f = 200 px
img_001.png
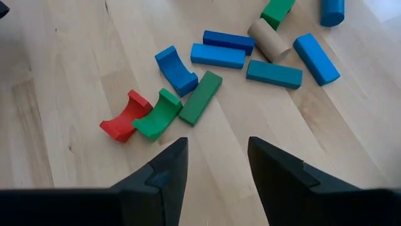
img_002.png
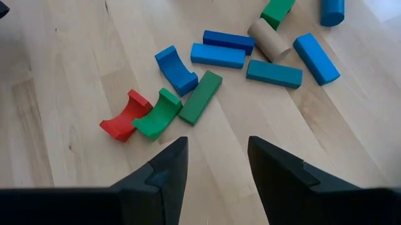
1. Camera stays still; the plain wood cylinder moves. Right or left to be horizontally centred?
left
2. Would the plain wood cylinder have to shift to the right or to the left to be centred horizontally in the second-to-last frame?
left
